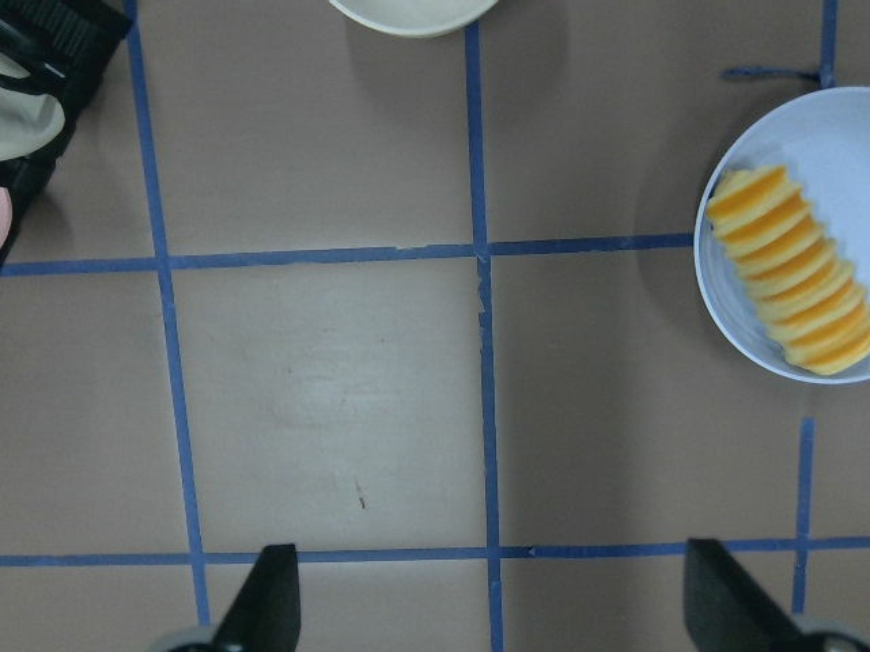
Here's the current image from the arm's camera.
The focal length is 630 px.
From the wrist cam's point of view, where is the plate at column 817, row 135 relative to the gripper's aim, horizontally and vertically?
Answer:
right: 25.0 cm, then up: 16.0 cm
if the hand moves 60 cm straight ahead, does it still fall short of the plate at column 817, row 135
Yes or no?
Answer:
no
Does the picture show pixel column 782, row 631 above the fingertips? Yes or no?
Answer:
no
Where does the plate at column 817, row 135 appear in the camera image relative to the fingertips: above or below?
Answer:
above
